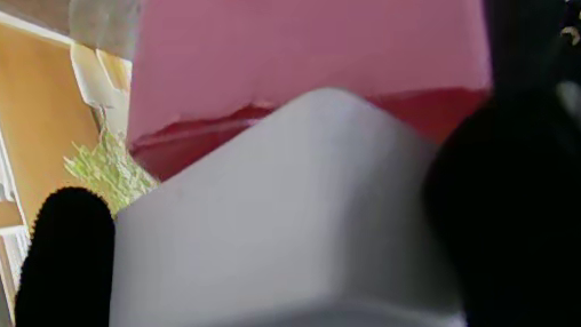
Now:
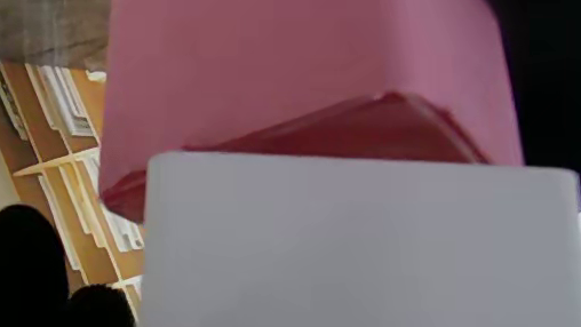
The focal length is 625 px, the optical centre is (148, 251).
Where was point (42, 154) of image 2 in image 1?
out of view
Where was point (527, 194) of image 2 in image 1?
moved
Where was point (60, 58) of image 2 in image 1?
out of view
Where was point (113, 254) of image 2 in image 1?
out of view
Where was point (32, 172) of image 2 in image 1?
out of view
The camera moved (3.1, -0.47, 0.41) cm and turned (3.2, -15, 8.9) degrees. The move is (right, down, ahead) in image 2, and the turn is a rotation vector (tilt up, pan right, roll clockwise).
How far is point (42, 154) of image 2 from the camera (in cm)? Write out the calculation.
In image 1: out of view, so can't triangulate
Depth ≈ 52.9 cm
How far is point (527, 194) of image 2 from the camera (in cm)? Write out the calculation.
In image 1: it moved, so can't triangulate
Depth ≈ 7.8 cm
